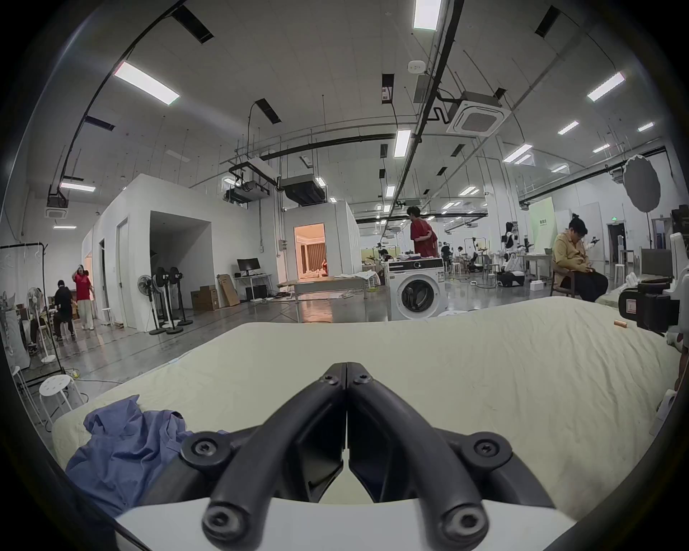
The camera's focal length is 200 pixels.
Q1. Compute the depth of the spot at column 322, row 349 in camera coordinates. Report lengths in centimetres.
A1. Approximately 69.3 centimetres

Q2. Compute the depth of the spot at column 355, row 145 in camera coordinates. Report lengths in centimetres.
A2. Approximately 662.9 centimetres

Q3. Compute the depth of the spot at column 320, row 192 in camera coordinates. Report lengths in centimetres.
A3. Approximately 659.0 centimetres

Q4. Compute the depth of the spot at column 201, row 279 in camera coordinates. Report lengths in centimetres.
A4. Approximately 471.7 centimetres

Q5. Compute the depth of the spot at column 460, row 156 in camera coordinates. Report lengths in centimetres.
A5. Approximately 697.3 centimetres

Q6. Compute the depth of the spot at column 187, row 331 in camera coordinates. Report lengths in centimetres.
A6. Approximately 274.8 centimetres

